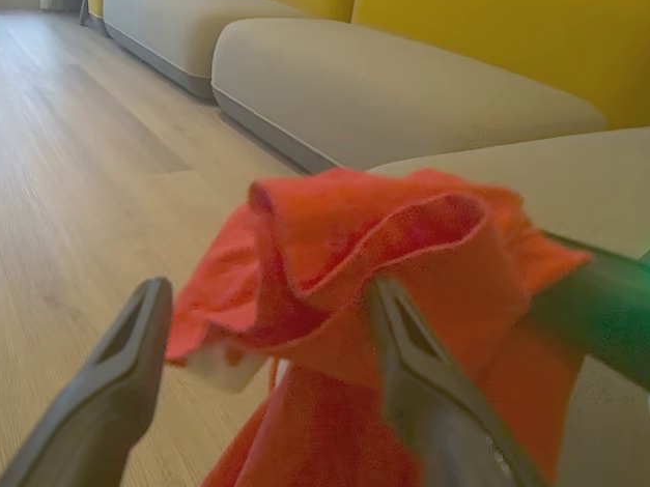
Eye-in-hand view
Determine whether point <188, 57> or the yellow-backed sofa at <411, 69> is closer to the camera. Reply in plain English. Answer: The yellow-backed sofa at <411, 69> sits closer.
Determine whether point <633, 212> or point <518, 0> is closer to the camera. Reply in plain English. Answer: Point <633, 212> sits closer.
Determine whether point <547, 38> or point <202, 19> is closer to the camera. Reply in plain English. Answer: Point <547, 38> sits closer.
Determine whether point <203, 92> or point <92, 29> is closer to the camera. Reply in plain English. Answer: Point <203, 92> sits closer.
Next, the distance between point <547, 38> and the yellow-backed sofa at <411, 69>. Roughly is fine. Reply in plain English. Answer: About 52 centimeters, straight-line.
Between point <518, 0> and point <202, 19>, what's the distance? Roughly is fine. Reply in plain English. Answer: Straight line: 109 centimeters.
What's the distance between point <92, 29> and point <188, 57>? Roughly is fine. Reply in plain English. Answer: Roughly 136 centimeters.
